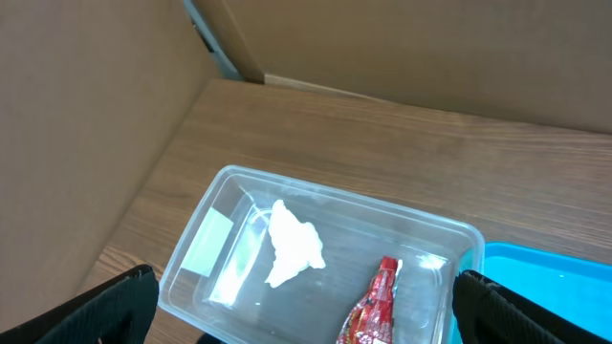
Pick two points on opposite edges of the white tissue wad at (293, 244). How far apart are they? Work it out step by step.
Physical size ≈ 6.4 cm
Opposite edges: (273, 243), (322, 246)
Size in pixels = √((322 - 273)² + (246 - 243)²) = 49 px
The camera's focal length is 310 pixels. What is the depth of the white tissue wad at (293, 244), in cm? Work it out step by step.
Depth = focal length × physical size / size in pixels = 310 × 6.4 / 49 = 40.5 cm
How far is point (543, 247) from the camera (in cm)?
37.1
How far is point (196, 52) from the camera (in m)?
0.63
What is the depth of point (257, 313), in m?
0.41
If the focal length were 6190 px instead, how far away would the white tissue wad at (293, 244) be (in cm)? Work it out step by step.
Depth = focal length × physical size / size in pixels = 6190 × 6.4 / 49 = 808.5 cm
